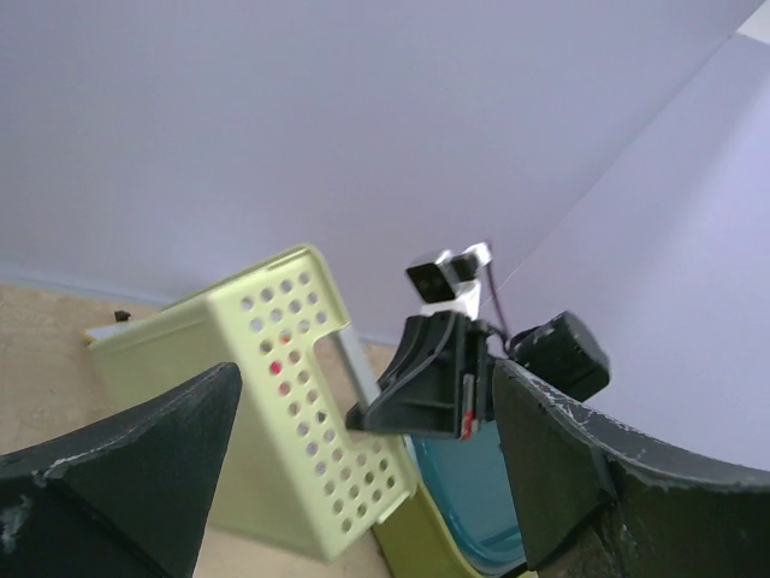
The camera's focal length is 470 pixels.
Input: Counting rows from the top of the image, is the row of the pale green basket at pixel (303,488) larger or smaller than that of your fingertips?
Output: Larger
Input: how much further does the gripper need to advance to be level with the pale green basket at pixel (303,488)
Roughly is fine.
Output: 1 inch
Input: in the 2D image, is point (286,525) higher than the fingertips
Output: No
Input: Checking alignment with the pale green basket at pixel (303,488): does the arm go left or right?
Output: Left
